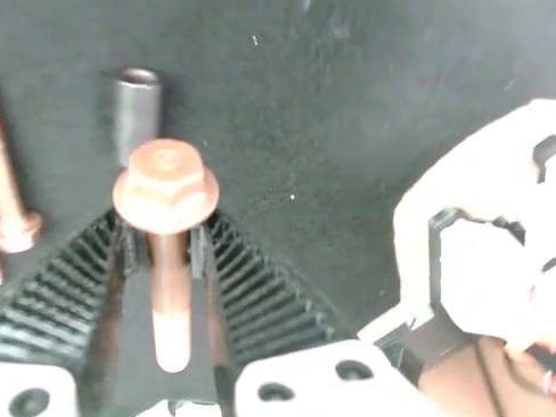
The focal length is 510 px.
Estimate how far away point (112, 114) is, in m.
0.195
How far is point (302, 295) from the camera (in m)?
0.095
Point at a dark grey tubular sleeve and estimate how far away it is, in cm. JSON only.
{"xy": [137, 107], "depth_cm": 19.2}
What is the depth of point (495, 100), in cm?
19.7
